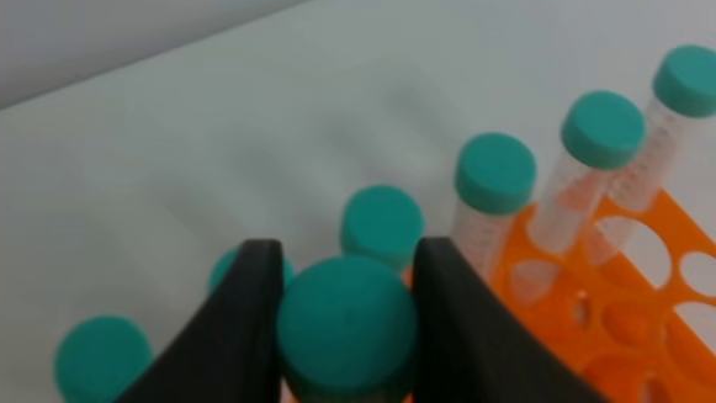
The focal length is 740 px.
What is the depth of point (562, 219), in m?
0.271
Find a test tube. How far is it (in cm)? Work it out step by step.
Position in the image: (496, 169)
Edge pixels: (455, 187), (514, 216)
Apparent size = √((514 − 455)² + (216 − 187)²) = 66 px
Real size ≈ 2.0 cm
Distance = focal length × real size ÷ apparent size = 740 × 2.0 ÷ 66 = 22.4 cm
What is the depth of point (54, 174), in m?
0.360
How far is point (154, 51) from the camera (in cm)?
42.4
